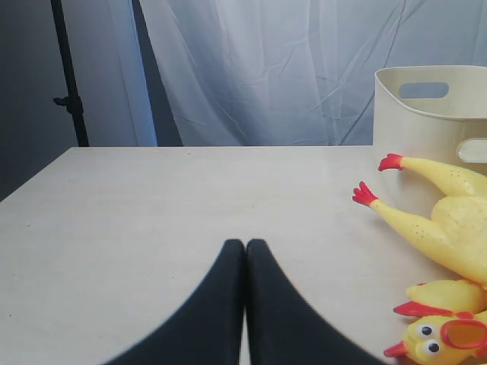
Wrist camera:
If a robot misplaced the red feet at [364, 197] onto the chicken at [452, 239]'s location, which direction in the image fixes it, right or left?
left
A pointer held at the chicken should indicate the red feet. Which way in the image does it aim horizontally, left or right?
left
